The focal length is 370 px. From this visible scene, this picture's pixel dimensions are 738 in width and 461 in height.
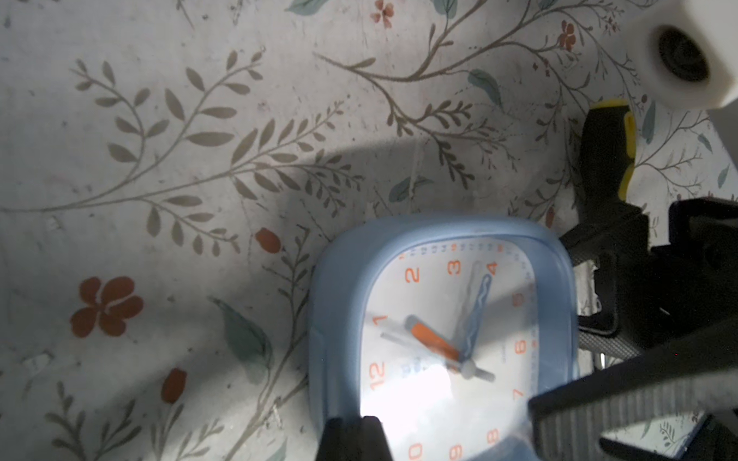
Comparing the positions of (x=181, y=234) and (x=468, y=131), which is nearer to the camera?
(x=181, y=234)

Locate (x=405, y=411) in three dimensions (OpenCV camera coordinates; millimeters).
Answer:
(11, 55, 120)

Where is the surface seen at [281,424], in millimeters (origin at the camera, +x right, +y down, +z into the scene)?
(-30, 62, 124)

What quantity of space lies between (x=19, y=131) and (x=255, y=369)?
88mm

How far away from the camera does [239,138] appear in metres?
0.112

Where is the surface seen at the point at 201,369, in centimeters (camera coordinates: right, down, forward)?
(-5.1, 4.0, 10.9)

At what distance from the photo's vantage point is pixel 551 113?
0.201 m

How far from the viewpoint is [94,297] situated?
0.093 metres

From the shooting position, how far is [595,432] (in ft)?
0.299

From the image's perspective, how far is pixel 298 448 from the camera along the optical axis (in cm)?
12.8

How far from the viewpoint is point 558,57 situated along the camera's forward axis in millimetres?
202

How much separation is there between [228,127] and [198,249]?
0.118ft

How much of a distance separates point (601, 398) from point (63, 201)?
5.48 inches

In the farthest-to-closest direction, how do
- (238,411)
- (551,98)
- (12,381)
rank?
1. (551,98)
2. (238,411)
3. (12,381)

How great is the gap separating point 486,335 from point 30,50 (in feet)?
0.500

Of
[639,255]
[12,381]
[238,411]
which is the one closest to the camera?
[12,381]

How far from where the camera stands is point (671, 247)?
0.539 feet

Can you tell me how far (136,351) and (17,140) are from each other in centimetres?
5.8

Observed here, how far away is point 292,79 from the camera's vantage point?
121mm

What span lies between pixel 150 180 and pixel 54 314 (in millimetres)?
39

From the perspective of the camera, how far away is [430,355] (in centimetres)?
12.3

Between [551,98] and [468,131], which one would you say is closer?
[468,131]
